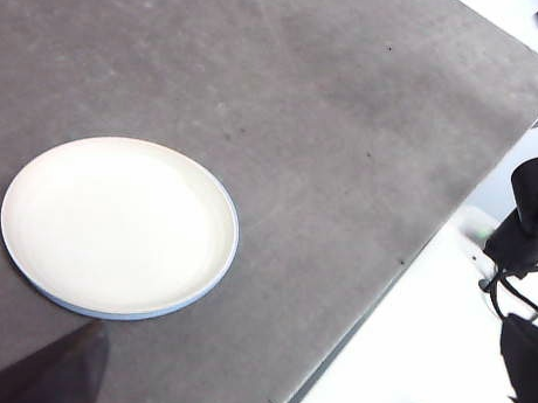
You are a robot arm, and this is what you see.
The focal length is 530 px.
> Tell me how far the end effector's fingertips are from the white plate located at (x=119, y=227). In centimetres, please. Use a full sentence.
Measured from the fingertips, the white plate located at (x=119, y=227) is 42.9 cm away.
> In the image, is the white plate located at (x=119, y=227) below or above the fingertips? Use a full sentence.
In the image, the white plate located at (x=119, y=227) is above the fingertips.
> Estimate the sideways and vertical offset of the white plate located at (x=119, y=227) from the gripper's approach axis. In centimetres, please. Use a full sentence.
The sideways and vertical offset from the gripper's axis to the white plate located at (x=119, y=227) is 18.1 cm left and 12.9 cm down.
